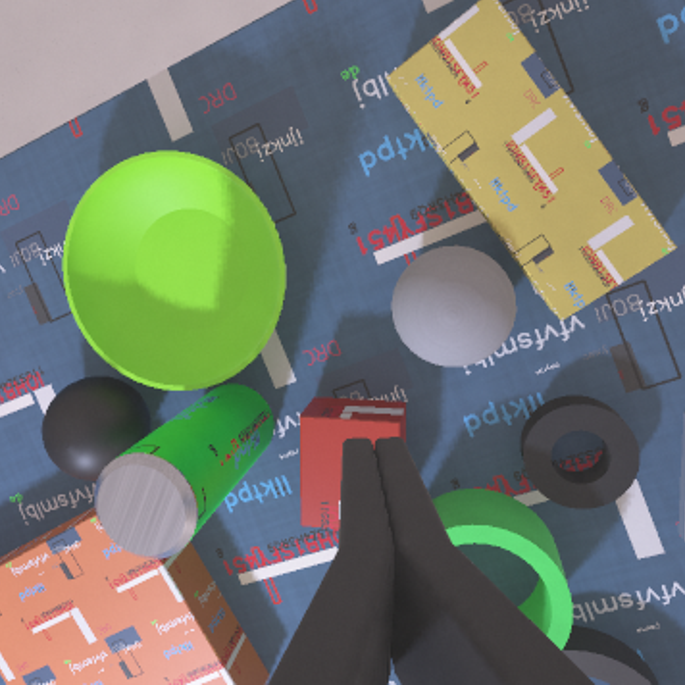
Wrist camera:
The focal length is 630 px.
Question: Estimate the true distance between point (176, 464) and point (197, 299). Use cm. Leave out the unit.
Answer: 14.0

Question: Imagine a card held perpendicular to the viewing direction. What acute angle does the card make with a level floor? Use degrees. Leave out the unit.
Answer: 15

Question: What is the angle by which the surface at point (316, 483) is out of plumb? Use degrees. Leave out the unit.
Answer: 90

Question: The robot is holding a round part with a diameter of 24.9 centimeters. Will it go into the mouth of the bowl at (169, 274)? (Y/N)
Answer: N

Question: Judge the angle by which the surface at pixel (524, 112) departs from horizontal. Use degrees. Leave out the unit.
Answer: 0

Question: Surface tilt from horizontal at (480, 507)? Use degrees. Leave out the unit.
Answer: 90

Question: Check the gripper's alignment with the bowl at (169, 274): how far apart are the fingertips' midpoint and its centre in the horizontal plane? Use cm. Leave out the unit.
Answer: 15.5

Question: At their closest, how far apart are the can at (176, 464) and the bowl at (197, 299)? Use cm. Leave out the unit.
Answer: 0.7

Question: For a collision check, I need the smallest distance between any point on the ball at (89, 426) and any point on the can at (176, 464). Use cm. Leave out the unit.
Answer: 2.4

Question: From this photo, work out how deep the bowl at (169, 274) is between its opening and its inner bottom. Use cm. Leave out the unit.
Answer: 3.1

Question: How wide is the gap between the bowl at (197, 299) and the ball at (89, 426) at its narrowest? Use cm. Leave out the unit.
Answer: 1.2

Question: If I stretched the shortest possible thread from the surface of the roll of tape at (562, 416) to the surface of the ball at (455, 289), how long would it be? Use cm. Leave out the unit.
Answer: 5.1

